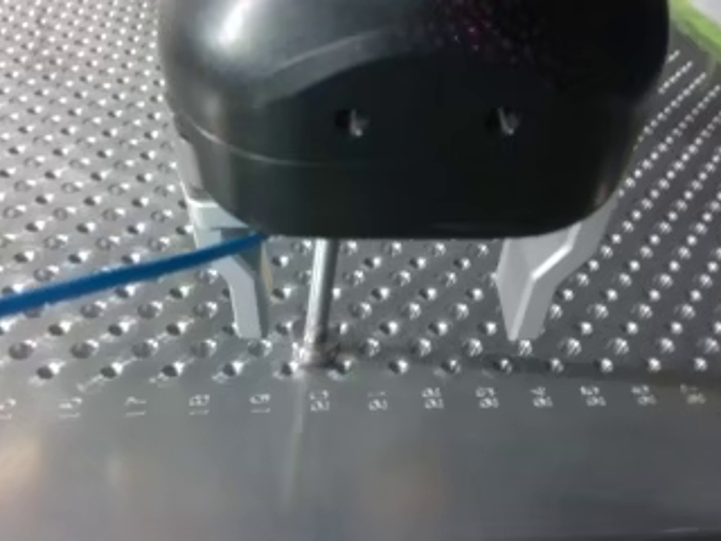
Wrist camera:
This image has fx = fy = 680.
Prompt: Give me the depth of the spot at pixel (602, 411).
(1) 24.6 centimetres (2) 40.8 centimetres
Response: 1

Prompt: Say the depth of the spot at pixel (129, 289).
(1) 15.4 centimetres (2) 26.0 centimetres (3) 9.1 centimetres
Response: 2

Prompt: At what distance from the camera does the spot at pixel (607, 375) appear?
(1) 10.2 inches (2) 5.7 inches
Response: 1

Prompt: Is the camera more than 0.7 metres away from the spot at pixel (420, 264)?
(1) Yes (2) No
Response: 2

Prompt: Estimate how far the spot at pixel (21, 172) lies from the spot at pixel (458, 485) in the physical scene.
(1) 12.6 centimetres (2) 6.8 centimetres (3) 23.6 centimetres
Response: 3

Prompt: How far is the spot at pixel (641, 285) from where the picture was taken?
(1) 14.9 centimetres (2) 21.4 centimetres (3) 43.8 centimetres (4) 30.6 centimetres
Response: 4

